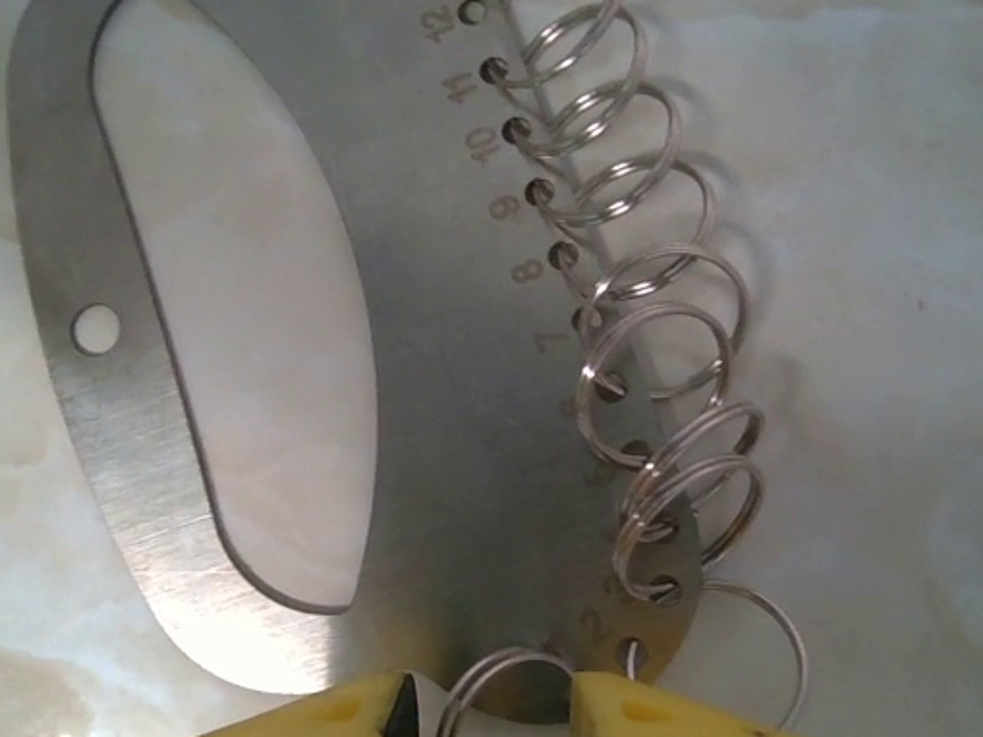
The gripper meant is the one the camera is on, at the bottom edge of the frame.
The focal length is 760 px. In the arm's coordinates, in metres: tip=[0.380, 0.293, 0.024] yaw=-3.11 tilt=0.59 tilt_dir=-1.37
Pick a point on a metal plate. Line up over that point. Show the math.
Metal plate: pixel (493, 512)
Going straight down, the gripper lands at: (501, 689)
Gap right in the picture ≈ 0.000 m
Gap up in the picture ≈ 0.025 m
Picture right, in the arm's axes = (cos(yaw), sin(yaw)) = (cos(-3.11), sin(-3.11)) = (-1.000, -0.032)
Picture up, in the arm's axes = (-sin(yaw), cos(yaw)) = (0.032, -1.000)
Move = gap right × picture right + gap up × picture up = 0.000 × (-1.000, -0.032) + 0.025 × (0.032, -1.000) = (0.001, -0.025) m
Target = tip + move = (0.380, 0.293) + (0.001, -0.025) = (0.381, 0.268) m
Length of the move = √(0.001² + (-0.025)²) = 0.025 m
Lined up to begin with (within 0.02 m)? 0.025 ≥ 0.02, so no
